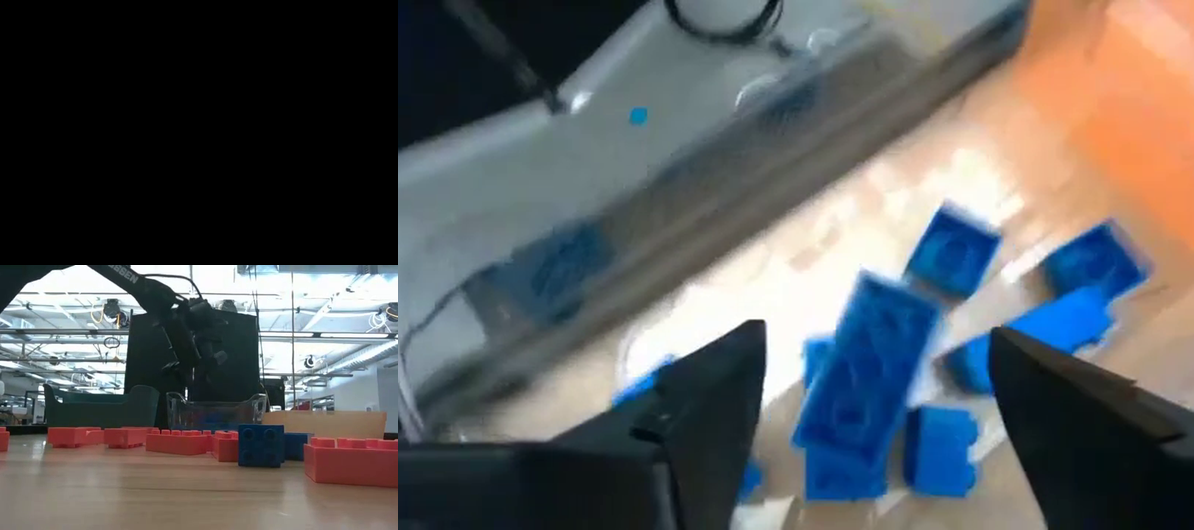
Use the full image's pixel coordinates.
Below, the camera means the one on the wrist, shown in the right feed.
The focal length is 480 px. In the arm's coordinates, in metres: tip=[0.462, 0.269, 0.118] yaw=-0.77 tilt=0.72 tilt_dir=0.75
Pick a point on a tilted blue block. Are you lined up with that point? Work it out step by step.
Tilted blue block: pixel (869, 374)
Spot straight below the gripper: (857, 393)
Error right in the image: about 0.004 m
Error up in the image: about 0.007 m
Image right, in the arm's axes = (cos(yaw), sin(yaw)) = (cos(-0.77), sin(-0.77)) = (0.718, -0.696)
Image up, in the arm's axes = (-sin(yaw), cos(yaw)) = (0.696, 0.718)
Move = error right * image right + error up * image up = 0.004 * (0.718, -0.696) + 0.007 * (0.696, 0.718) = (0.008, 0.002) m
Goal = tip + move = (0.462, 0.269) + (0.008, 0.002) = (0.470, 0.271) m
Length of the move = sqrt(0.008^2 + 0.002^2) = 0.008 m
Lined up (within 0.02 m)? 0.008 < 0.02, so yes
